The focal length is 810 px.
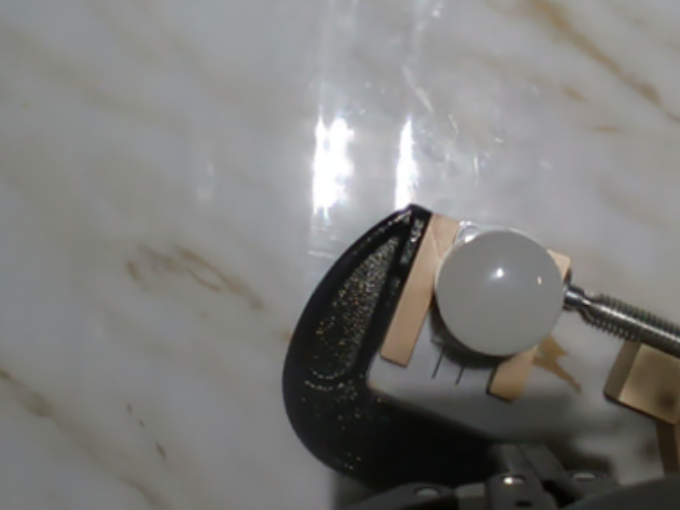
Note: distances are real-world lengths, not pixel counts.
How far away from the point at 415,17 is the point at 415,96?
4.1 cm

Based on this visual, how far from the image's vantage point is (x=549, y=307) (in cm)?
31.4

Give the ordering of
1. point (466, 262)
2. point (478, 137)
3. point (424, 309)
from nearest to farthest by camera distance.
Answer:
point (466, 262), point (424, 309), point (478, 137)

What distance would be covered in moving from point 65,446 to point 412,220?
0.215 meters

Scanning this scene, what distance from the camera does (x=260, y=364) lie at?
0.424m

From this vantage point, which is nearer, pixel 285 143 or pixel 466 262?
pixel 466 262

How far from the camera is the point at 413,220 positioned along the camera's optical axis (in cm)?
39.6

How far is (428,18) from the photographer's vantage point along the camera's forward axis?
422 mm

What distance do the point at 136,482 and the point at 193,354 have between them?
7.3 cm

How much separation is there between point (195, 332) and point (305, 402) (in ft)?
0.228

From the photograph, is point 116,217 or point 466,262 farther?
point 116,217

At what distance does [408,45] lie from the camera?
0.422m

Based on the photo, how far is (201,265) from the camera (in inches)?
16.82

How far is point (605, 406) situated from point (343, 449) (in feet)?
0.447

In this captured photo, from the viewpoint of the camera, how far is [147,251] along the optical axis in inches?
16.91

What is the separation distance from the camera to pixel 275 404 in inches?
16.66

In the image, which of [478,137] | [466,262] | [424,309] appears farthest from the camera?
[478,137]

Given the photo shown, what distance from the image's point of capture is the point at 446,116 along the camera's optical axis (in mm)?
420

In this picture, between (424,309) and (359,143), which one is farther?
(359,143)

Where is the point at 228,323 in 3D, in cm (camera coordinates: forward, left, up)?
(42.6, 5.8, -3.6)

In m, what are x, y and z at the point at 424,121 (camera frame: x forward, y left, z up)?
(0.421, -0.044, 0.069)

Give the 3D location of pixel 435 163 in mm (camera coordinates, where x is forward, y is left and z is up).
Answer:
(420, -49, 48)

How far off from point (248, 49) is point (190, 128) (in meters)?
0.051
